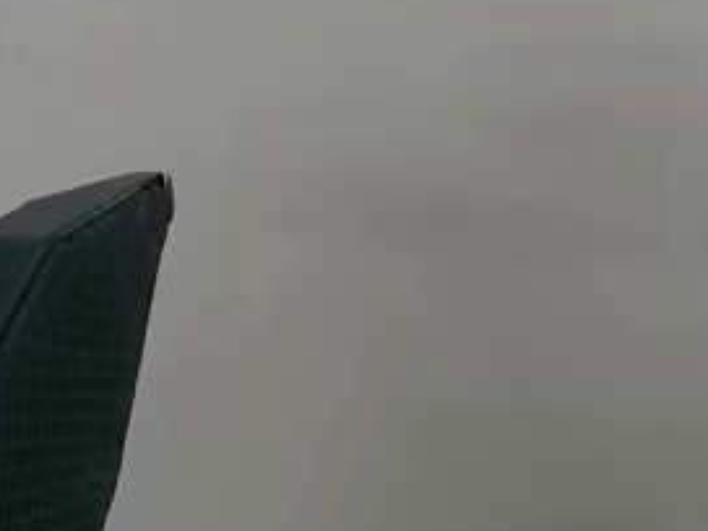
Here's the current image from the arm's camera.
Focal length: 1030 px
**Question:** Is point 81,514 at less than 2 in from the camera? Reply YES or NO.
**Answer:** NO

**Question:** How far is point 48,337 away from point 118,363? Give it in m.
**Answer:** The distance is about 0.014 m.

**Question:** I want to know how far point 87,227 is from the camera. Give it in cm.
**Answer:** 8.1 cm from the camera.

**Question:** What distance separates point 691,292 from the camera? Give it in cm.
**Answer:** It's about 12.5 cm away.

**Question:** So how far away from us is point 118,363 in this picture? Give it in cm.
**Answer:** Somewhere near 8.8 cm.

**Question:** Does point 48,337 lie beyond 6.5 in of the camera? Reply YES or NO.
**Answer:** NO

